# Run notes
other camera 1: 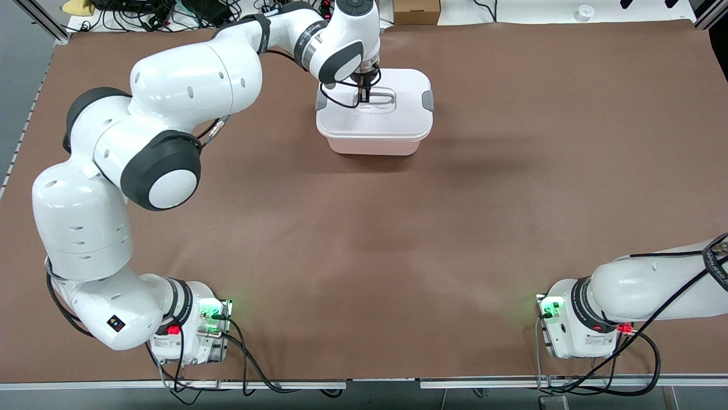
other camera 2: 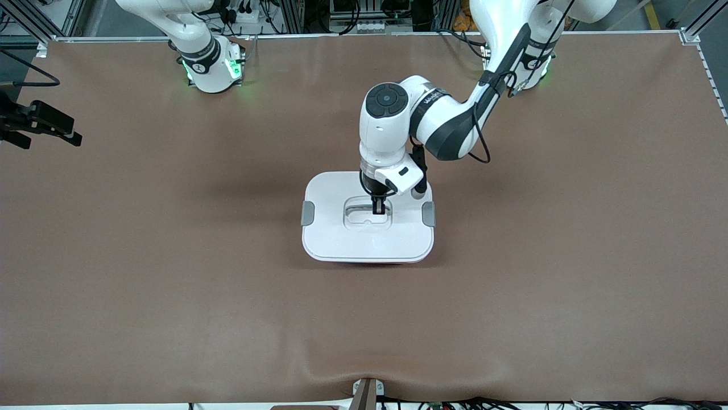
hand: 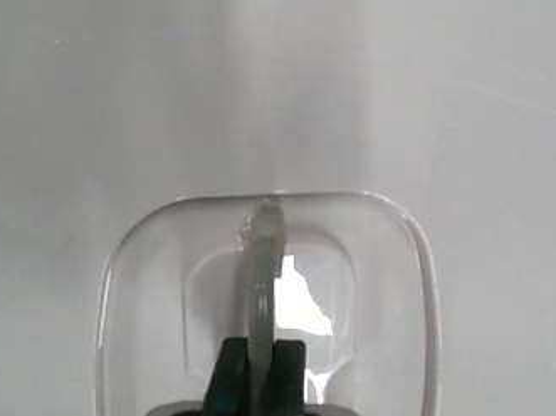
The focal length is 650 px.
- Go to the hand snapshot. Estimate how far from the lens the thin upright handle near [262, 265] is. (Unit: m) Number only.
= 0.167
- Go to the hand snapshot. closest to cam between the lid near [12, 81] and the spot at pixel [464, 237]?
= lid near [12, 81]
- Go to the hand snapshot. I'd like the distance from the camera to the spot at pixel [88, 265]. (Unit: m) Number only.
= 0.176
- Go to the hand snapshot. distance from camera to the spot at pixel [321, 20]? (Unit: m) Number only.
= 0.163
